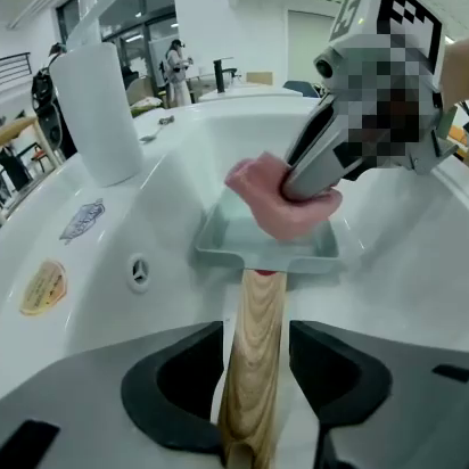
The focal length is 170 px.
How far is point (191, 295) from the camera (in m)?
0.174
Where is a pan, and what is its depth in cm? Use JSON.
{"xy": [223, 245], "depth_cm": 23.7}
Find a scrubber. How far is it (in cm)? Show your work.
Position in the image: (274, 191)
Edge pixels: (229, 172), (320, 223)
Size in the image = sqrt((320 - 229)**2 + (223 - 172)**2) = 104 px
Real size ~ 9.3 cm
Distance = focal length * real size / size in the image = 170 * 9.3 / 104 = 15.2 cm
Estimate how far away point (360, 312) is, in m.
0.194
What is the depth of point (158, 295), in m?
0.124
